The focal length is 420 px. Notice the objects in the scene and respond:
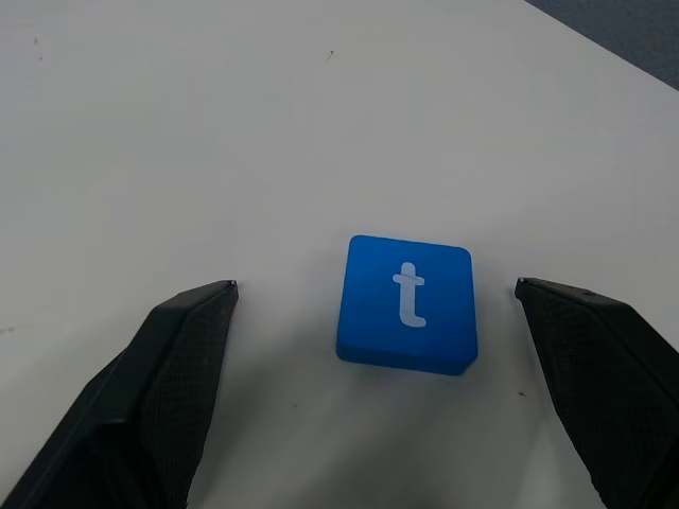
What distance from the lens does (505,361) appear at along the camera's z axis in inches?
4.27

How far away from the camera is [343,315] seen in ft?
0.32

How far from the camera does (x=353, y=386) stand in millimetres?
103

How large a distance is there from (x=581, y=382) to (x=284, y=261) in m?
0.08

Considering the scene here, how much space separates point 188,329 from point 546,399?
8.6 cm

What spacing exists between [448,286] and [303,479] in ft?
0.18

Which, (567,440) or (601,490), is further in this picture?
(567,440)

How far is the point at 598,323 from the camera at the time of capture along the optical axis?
0.07 m

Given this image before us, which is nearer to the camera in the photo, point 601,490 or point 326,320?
point 601,490

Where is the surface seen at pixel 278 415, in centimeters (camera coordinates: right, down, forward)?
(-1.3, 3.7, 9.7)

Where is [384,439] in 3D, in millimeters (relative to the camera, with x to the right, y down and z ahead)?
(12, 42, 95)

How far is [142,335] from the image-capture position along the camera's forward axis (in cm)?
7.0

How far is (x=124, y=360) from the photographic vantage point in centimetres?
6.5

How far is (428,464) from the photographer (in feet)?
0.30

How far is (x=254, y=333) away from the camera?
0.11 meters

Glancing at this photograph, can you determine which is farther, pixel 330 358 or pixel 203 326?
pixel 330 358

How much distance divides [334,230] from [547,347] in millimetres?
68

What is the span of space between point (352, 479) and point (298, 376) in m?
0.03

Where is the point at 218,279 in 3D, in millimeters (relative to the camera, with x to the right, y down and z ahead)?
(-32, 7, 118)

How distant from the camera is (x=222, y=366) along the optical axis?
10.1 cm

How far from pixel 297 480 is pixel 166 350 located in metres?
0.04
